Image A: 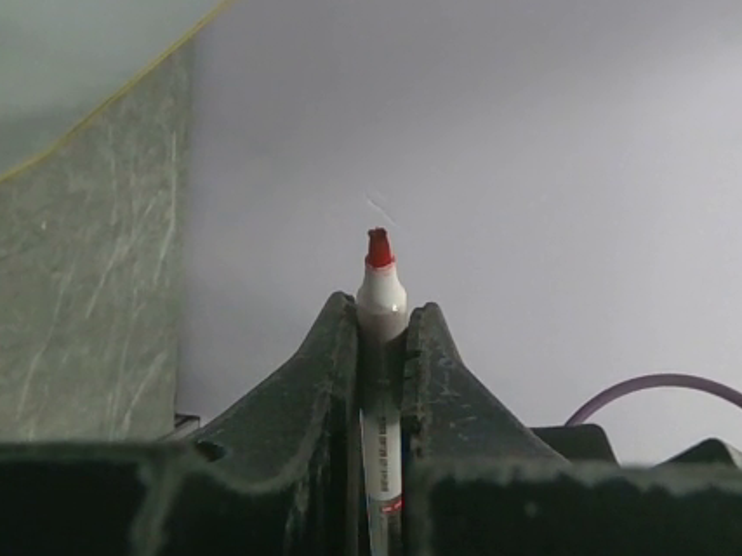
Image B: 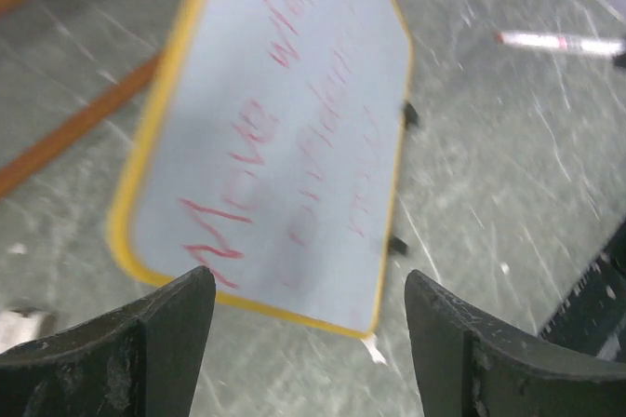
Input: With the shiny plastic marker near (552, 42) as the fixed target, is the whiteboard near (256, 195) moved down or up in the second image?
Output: up
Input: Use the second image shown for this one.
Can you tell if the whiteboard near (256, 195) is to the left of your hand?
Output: Yes
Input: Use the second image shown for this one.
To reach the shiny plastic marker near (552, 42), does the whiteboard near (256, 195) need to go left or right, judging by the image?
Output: right
